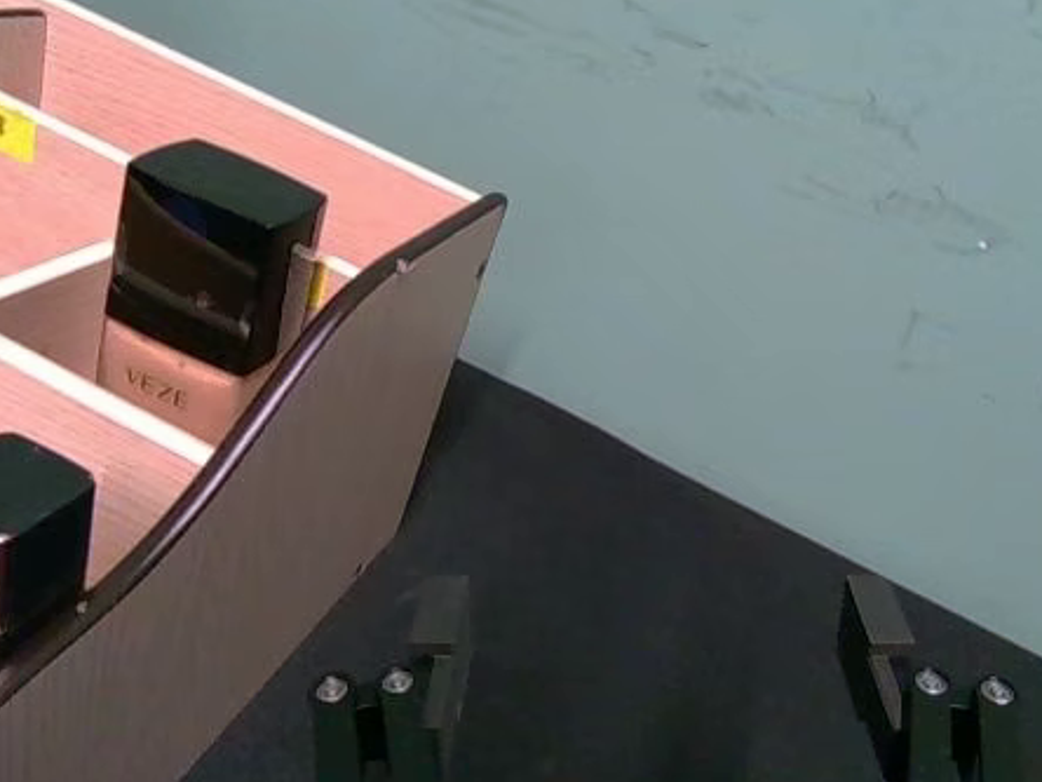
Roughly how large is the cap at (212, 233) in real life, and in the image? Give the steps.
Physical size ≈ 4.6 cm
Edges: (174, 348), (238, 156)
Size in the image = sqrt((238 - 174)^2 + (348 - 156)^2) = 202 px
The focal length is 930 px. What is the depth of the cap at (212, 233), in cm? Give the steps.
Depth = focal length * physical size / size in the image = 930 * 4.6 / 202 = 21.2 cm
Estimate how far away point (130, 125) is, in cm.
30.0
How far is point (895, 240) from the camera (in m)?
0.388
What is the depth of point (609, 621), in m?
0.331
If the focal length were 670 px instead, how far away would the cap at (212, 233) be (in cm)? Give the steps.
Depth = focal length * physical size / size in the image = 670 * 4.6 / 202 = 15.3 cm
